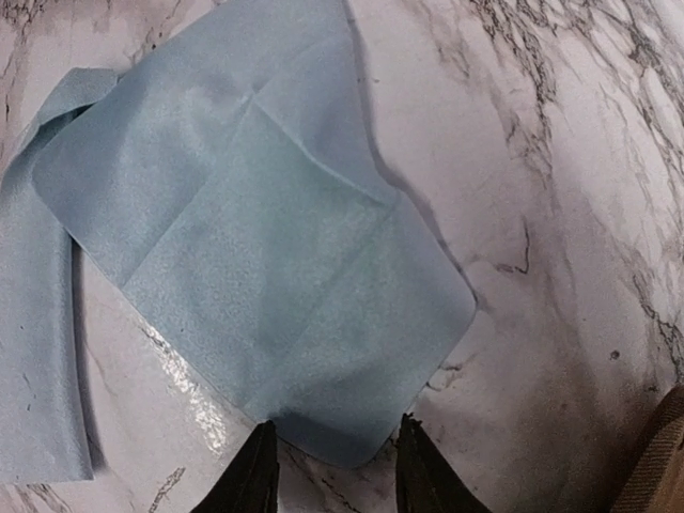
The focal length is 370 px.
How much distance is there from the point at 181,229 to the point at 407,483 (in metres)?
0.090

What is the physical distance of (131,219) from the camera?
3.86 inches

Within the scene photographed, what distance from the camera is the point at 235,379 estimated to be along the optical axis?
0.314ft

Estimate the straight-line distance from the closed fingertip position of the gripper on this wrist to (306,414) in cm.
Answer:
1.2

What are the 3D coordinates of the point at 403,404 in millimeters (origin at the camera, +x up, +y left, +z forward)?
(-42, -20, 97)

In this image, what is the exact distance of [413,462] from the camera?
2.85 inches

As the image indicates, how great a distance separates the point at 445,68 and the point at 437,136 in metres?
0.026

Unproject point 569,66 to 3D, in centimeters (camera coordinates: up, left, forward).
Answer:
(7.2, -9.1, 11.0)

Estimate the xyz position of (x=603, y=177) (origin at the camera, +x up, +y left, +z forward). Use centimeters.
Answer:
(2.7, -9.7, 10.6)

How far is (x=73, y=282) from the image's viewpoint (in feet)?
0.314

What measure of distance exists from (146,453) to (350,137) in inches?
4.45

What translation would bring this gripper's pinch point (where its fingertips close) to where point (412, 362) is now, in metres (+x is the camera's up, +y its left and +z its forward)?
(0.022, -0.021, 0.004)

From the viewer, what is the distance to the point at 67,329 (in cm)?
9.0

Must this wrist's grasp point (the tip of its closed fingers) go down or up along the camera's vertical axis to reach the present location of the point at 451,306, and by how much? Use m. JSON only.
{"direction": "up", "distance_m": 0.037}

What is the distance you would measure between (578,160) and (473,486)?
0.375ft

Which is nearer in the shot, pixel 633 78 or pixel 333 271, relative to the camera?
pixel 333 271

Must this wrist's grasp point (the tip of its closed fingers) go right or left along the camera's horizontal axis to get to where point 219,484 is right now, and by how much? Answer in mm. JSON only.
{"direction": "left", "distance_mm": 24}

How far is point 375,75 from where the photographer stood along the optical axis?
10.5 centimetres

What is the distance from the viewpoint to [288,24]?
0.105 m

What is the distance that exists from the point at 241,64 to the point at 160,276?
0.069m

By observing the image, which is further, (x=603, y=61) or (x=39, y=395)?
(x=603, y=61)

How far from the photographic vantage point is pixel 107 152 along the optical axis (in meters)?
0.099

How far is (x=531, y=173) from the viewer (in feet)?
0.343

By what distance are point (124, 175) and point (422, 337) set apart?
0.100 metres
